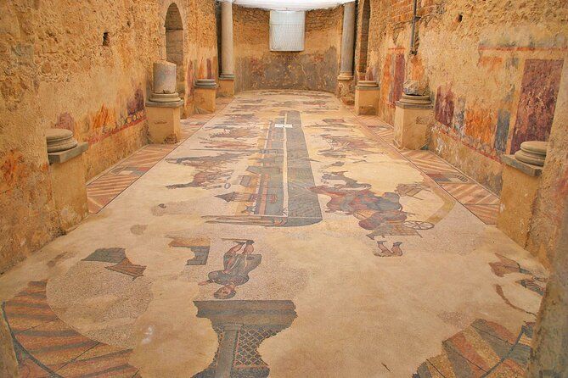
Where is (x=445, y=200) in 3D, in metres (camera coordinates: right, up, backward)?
(1.68, -0.12, -4.60)

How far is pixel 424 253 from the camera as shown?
10.9 ft

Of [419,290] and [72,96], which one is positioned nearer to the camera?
[419,290]

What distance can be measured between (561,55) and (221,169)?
12.5 ft

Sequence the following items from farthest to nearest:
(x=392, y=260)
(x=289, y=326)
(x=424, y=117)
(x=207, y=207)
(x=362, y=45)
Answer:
(x=362, y=45), (x=424, y=117), (x=207, y=207), (x=392, y=260), (x=289, y=326)

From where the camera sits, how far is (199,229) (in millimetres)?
3713

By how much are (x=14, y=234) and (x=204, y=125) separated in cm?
632

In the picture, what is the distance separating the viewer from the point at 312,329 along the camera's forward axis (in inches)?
93.7

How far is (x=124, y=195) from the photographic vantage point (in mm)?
4570

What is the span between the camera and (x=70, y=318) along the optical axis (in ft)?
8.02

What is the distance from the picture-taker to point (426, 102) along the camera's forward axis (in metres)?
7.08

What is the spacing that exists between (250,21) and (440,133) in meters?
13.3

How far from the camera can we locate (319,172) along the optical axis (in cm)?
560

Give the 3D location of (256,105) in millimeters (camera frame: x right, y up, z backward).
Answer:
(-792, 2439, -12875)

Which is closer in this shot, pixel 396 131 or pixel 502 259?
pixel 502 259

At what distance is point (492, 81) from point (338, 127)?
13.9 ft

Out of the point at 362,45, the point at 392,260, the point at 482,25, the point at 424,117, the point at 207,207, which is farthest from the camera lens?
the point at 362,45

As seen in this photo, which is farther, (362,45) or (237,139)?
(362,45)

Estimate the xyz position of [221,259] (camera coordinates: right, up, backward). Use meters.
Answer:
(-0.45, -0.51, -3.18)

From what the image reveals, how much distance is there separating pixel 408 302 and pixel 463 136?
3.89 meters

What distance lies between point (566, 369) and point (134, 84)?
6574 mm

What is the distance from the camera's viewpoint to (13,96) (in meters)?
2.95

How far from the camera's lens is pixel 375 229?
379 centimetres
